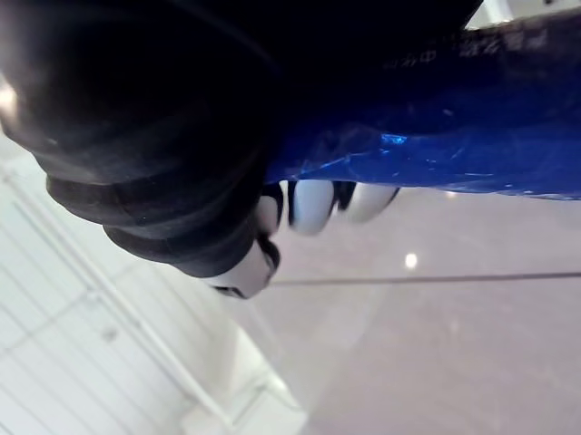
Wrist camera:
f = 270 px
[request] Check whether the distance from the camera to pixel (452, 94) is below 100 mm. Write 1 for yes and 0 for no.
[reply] 1
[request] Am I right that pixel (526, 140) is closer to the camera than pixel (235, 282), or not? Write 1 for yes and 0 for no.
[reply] 1
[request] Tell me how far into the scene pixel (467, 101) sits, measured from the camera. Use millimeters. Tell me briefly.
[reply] Looks like 60 mm.
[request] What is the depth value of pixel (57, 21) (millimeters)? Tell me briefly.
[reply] It's about 44 mm away.
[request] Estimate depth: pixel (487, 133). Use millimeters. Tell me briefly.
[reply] 62 mm.
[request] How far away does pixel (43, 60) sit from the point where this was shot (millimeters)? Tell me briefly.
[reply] 48 mm from the camera.
